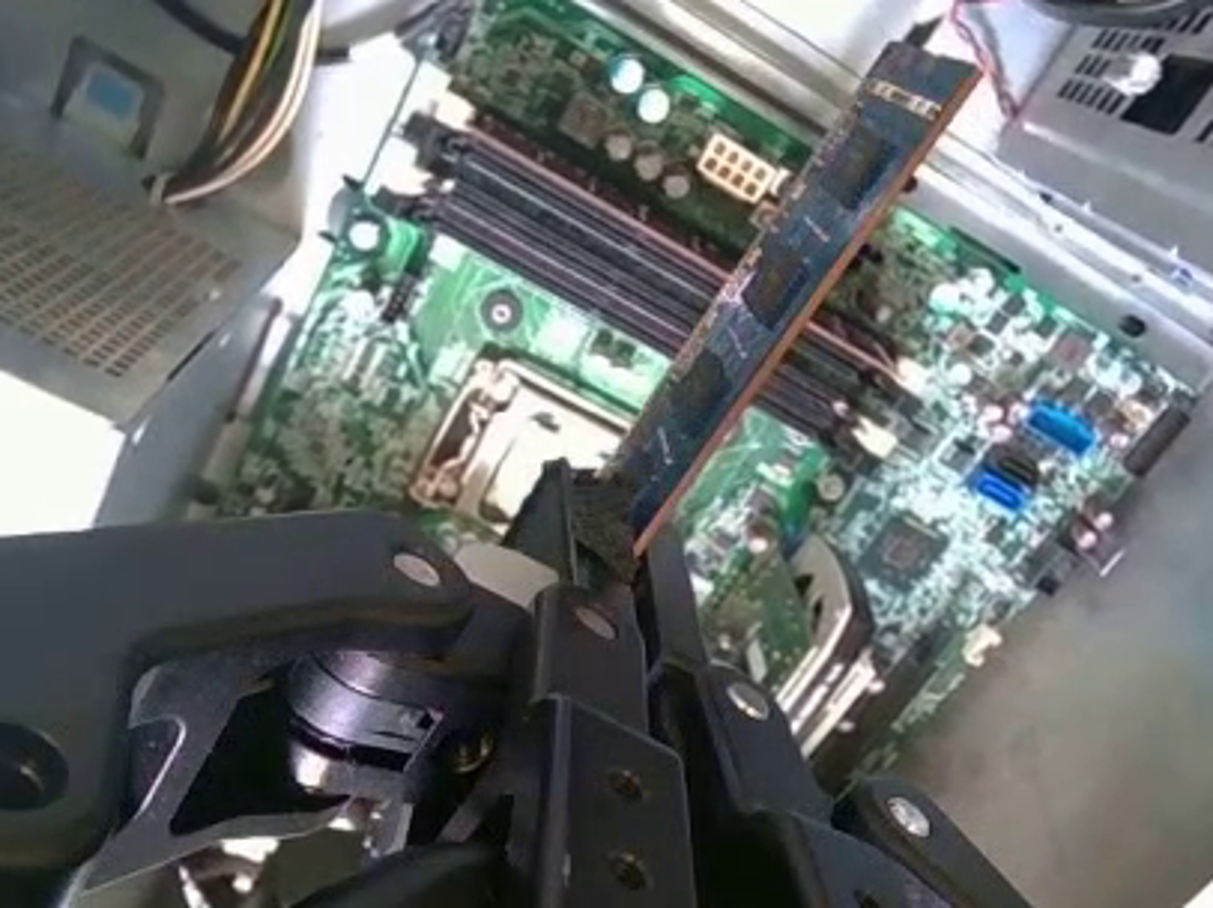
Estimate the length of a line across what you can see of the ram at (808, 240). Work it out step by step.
Actual size: about 6.3 cm
Edges: (631, 493), (937, 58)
Apparent size = sqrt((937 - 631)^2 + (493 - 58)^2) = 532 px
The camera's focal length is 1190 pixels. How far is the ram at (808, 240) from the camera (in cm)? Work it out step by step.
Distance from the camera = focal length * actual size / apparent size = 1190 * 6.3 / 532 = 14.1 cm
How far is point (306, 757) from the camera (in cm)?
10.8
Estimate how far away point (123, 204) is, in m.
0.30
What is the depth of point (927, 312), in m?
0.34
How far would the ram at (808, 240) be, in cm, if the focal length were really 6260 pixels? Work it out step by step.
Distance from the camera = focal length * actual size / apparent size = 6260 * 6.3 / 532 = 74.1 cm
